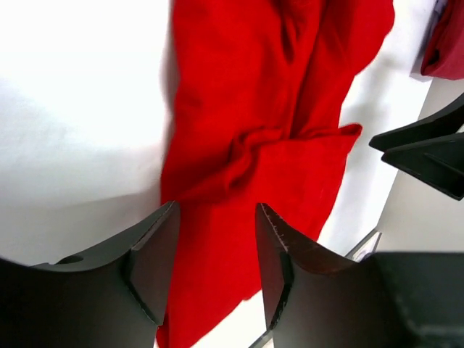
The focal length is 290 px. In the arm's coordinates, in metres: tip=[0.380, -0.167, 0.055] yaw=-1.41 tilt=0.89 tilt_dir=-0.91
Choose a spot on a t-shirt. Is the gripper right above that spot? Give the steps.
T-shirt: pixel (246, 130)
Spot straight below the gripper: (181, 188)
Gap right in the picture ~ 0.058 m
Gap up in the picture ~ 0.021 m
Picture right, in the arm's axes = (cos(yaw), sin(yaw)) = (cos(-1.41), sin(-1.41)) = (0.160, -0.987)
Picture up, in the arm's axes = (-sin(yaw), cos(yaw)) = (0.987, 0.160)
Move = gap right * picture right + gap up * picture up = 0.058 * (0.160, -0.987) + 0.021 * (0.987, 0.160) = (0.030, -0.054) m
Target = tip + move = (0.380, -0.167) + (0.030, -0.054) = (0.410, -0.221) m
Length of the move = sqrt(0.030**2 + (-0.054)**2) = 0.062 m
Lined up (within 0.02 m)? 0.062 >= 0.02, so no
